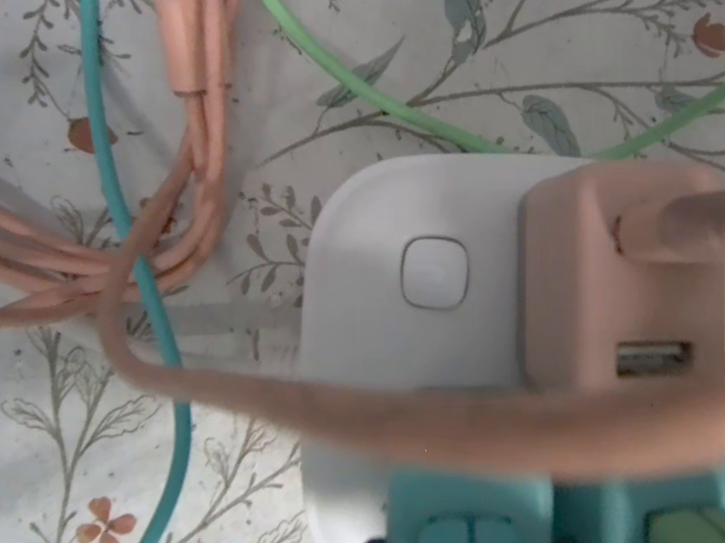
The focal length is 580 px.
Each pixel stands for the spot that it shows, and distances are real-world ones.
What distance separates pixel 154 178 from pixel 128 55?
0.103ft

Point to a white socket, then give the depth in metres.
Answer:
[409, 224], 0.129 metres

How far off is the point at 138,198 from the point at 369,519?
9.8cm

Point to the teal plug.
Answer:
(468, 532)

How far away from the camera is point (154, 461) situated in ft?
0.56

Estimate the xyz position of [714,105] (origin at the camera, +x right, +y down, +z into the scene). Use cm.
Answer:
(10.3, -4.6, 15.5)

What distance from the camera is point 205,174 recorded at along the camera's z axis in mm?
150

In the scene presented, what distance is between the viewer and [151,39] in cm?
16.7

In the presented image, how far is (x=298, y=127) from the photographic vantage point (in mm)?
165

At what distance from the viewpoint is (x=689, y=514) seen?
84 millimetres

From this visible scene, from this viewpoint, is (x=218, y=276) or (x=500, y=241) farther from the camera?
(x=218, y=276)

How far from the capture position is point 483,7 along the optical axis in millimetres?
159

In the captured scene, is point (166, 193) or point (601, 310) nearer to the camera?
point (601, 310)

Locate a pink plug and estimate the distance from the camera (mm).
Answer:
(622, 278), 84 mm

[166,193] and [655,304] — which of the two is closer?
[655,304]

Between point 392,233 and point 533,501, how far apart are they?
0.06 meters

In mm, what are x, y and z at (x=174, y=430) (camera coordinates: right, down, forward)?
(-47, 39, 169)

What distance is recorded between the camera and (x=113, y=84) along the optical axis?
168 mm

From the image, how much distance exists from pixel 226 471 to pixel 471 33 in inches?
5.17

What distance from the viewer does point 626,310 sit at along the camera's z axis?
0.08m
